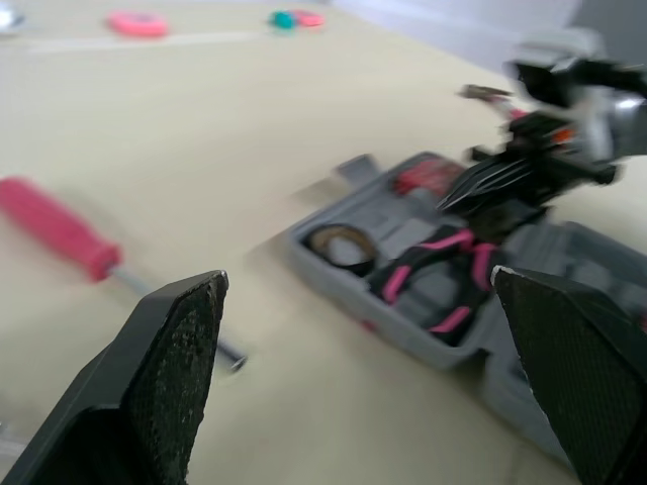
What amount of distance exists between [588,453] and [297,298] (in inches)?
6.30

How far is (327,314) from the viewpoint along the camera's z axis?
0.210 meters

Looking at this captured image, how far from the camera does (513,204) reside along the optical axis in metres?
0.266

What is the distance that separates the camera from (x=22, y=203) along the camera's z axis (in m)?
0.204

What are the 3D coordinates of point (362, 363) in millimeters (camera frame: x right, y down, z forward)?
(17, 58, 190)

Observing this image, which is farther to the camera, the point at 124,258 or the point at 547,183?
the point at 547,183

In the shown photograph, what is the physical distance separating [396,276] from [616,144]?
6.37 inches

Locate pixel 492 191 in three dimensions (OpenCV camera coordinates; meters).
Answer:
(0.108, -0.033, 0.259)

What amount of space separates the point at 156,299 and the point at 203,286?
14 mm

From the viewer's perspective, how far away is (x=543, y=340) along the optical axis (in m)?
0.081

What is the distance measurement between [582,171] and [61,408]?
0.275 m

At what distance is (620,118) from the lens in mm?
235

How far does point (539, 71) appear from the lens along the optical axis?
23.0 cm

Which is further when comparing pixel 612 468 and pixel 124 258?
pixel 124 258

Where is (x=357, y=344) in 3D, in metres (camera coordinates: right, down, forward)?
(0.015, 0.051, 0.199)

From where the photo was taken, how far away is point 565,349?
0.241 feet

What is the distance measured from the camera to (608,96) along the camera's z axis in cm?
22.9

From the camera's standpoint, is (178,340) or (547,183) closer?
(178,340)

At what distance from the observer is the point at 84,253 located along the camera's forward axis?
189mm

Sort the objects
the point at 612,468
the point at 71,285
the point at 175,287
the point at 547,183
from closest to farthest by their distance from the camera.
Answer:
1. the point at 612,468
2. the point at 175,287
3. the point at 71,285
4. the point at 547,183

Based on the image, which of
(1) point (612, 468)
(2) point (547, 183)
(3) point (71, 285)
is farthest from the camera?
(2) point (547, 183)

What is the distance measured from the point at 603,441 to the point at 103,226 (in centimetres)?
22.8

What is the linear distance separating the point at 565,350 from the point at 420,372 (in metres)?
0.126
